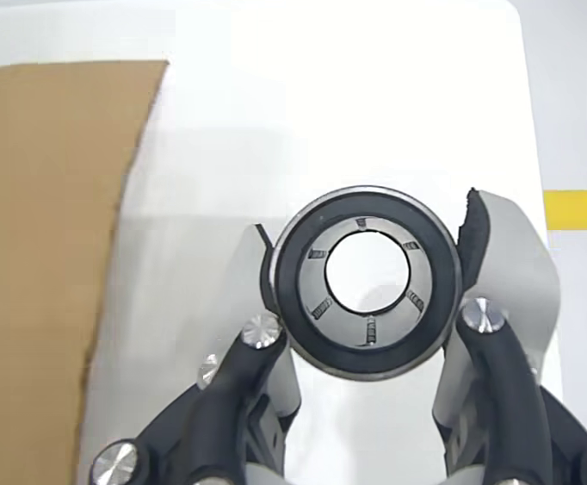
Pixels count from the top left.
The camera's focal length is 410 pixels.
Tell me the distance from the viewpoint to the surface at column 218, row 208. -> It's roughly 33.3 cm from the lens.
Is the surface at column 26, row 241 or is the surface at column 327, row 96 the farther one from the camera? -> The surface at column 327, row 96, I'd say.
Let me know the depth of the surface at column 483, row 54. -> That's 31.6 cm.
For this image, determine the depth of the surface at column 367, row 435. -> Its depth is about 27.1 cm.
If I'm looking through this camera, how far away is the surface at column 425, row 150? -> Roughly 30.8 cm.
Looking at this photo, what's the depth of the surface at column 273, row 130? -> Close to 34.0 cm.
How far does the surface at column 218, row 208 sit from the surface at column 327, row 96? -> 12.5 cm or so.
